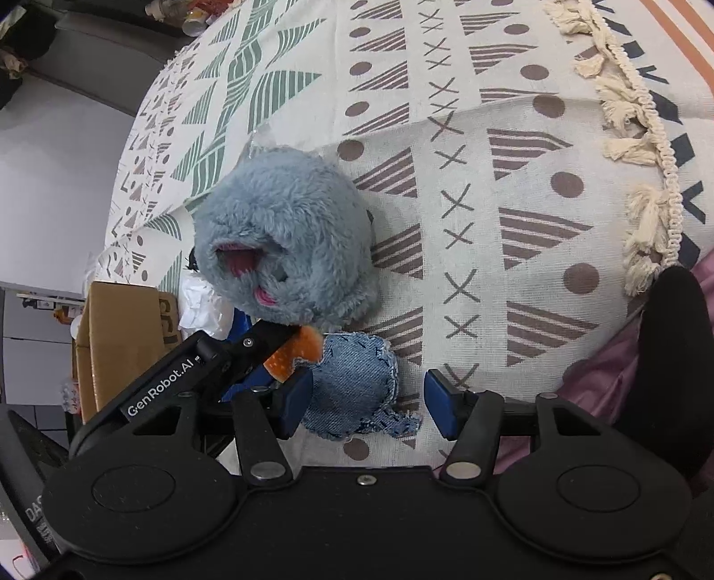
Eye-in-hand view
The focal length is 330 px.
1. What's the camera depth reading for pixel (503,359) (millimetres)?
145 millimeters
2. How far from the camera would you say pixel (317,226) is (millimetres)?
132 millimeters
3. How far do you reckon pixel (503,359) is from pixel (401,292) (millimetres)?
65 millimeters
